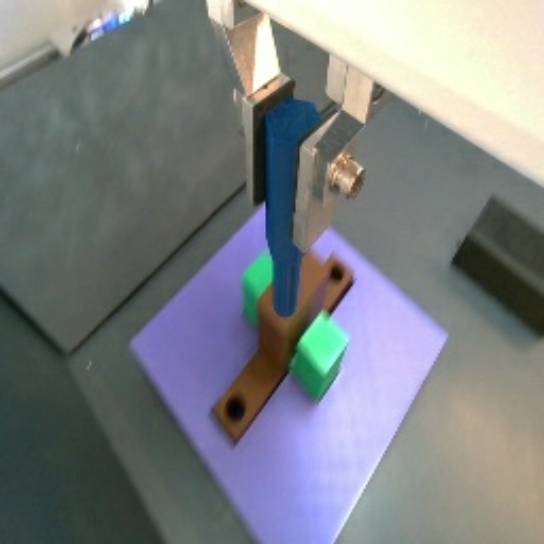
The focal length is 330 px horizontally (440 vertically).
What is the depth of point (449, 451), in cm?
33.9
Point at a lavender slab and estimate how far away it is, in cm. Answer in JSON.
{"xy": [300, 468], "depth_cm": 28.4}
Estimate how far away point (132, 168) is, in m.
0.406
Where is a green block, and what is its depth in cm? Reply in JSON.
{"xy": [315, 362], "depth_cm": 26.9}
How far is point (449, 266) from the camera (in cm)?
43.6
